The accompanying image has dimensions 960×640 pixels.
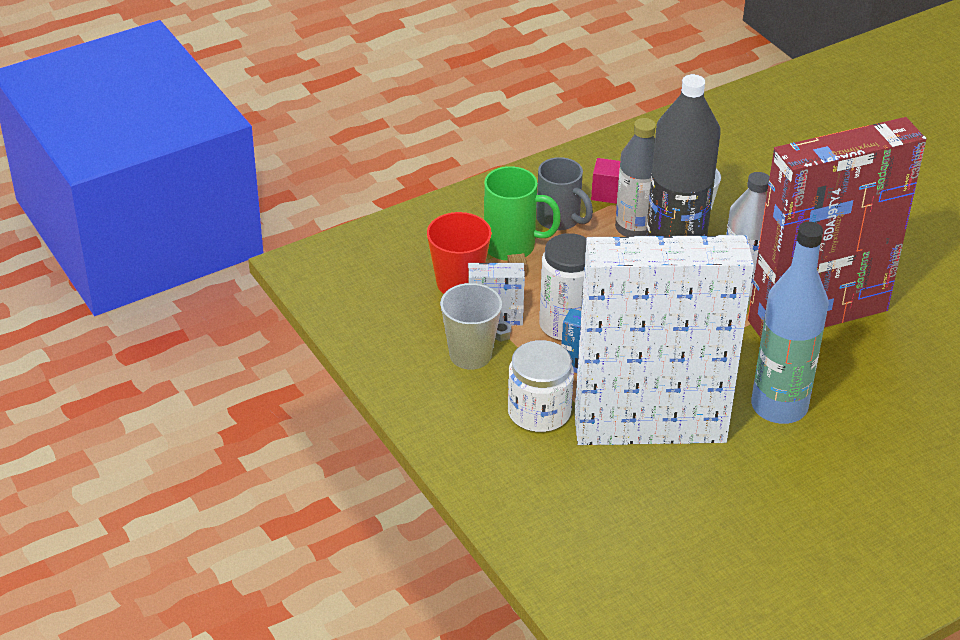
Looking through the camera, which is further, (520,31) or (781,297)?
(520,31)

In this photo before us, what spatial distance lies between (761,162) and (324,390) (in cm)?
106.2

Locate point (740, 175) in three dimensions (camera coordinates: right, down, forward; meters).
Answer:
(0.401, -0.222, 2.748)

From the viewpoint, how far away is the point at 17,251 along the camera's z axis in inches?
146.81

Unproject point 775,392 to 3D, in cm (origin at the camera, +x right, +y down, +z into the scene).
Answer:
(38.4, 9.4, 232.2)

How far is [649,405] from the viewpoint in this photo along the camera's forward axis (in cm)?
227.6

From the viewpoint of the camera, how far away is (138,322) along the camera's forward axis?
357.3 centimetres

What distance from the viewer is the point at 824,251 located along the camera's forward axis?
2.39 metres

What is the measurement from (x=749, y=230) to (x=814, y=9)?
6.072 feet

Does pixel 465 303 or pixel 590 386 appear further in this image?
pixel 465 303

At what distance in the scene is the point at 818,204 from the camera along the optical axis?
91.47 inches

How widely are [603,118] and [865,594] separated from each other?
6.948 feet

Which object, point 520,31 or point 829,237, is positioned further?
point 520,31

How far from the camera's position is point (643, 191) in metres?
2.57

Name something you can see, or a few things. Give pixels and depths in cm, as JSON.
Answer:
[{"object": "cup", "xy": [471, 323], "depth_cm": 235.2}, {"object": "bottle", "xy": [635, 180], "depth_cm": 256.0}]

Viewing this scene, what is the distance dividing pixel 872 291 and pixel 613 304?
1.649ft

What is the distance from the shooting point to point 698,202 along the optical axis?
248.2cm

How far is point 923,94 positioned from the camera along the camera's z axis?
114.67 inches
